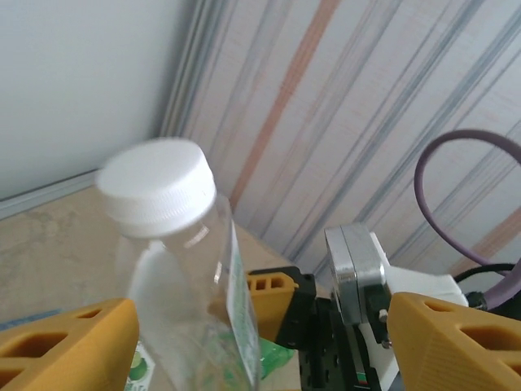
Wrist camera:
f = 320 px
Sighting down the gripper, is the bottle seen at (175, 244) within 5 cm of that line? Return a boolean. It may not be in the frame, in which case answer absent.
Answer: True
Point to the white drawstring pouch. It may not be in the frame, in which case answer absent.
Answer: absent
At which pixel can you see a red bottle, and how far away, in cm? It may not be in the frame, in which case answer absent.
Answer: absent
